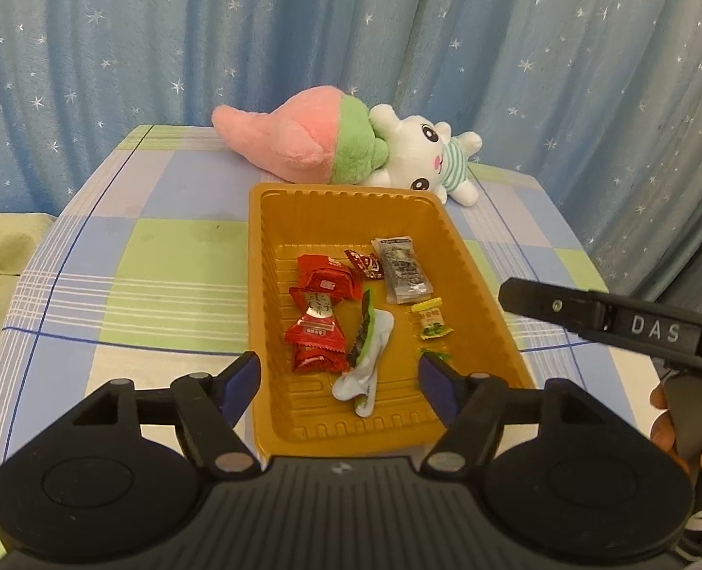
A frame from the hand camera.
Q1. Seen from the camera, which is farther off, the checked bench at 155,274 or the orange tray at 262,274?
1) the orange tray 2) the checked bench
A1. 2

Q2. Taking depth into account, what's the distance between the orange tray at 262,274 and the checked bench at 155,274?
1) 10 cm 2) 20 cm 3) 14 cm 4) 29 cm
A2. 3

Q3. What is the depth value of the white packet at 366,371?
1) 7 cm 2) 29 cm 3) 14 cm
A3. 2

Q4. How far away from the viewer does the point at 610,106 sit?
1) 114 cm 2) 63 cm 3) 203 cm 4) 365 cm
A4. 2

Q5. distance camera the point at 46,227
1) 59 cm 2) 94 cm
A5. 1

